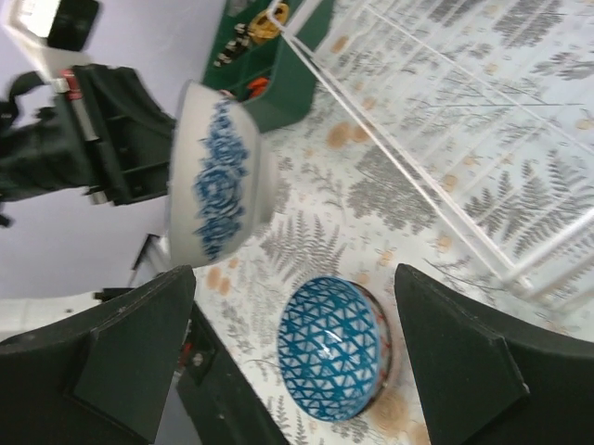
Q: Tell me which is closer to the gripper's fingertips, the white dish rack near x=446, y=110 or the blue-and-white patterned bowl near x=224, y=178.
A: the blue-and-white patterned bowl
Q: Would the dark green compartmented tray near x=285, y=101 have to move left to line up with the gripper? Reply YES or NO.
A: NO
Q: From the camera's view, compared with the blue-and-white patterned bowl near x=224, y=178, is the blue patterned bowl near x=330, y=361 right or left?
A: right
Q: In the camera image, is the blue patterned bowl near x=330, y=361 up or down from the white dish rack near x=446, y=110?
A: down
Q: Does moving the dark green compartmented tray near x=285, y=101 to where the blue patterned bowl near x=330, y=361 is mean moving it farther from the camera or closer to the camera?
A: closer
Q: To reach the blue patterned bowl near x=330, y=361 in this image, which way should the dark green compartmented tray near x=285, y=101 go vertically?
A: down
